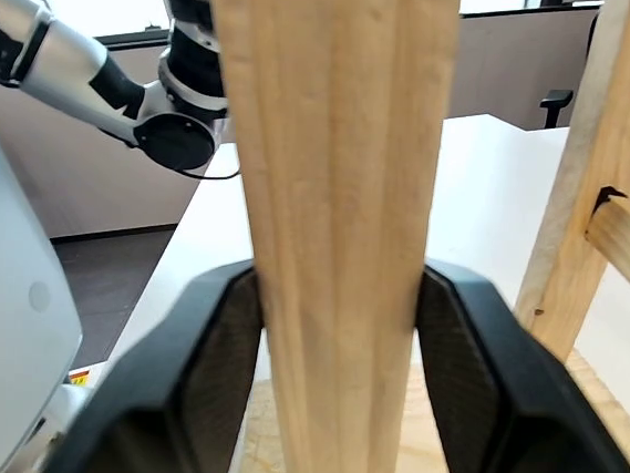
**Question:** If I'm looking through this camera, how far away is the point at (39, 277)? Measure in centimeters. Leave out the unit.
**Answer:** 22.9

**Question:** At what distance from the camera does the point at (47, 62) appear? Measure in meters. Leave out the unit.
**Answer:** 0.292

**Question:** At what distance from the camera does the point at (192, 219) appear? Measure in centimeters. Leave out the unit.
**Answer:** 54.0

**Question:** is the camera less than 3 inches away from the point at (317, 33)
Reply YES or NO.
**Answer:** YES

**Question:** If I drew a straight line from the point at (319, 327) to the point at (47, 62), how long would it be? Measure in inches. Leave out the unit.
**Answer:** 13.5

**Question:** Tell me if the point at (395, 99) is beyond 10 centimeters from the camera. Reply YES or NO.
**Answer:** NO

